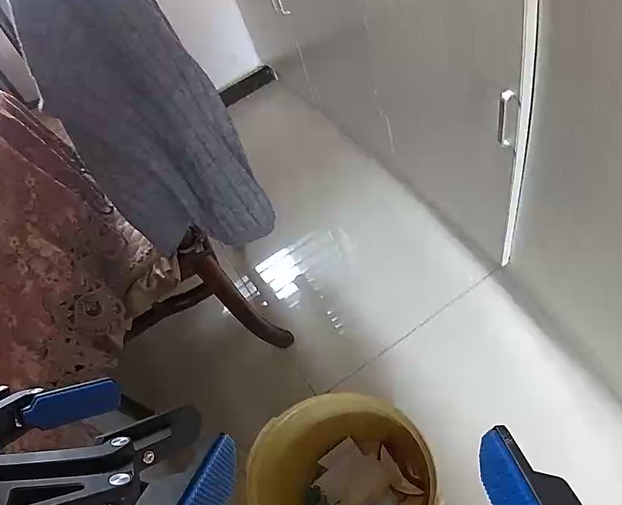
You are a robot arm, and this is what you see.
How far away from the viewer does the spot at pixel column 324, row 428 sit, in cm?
The spot at pixel column 324, row 428 sits about 71.9 cm away.
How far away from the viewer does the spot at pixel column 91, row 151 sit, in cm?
The spot at pixel column 91, row 151 sits about 46.4 cm away.
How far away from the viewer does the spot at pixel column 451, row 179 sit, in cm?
The spot at pixel column 451, row 179 sits about 88.6 cm away.
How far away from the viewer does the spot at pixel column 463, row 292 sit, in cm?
The spot at pixel column 463, row 292 sits about 95.0 cm away.
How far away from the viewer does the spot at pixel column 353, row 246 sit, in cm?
The spot at pixel column 353, row 246 sits about 111.3 cm away.
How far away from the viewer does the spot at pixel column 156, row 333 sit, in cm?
The spot at pixel column 156, row 333 sits about 114.2 cm away.
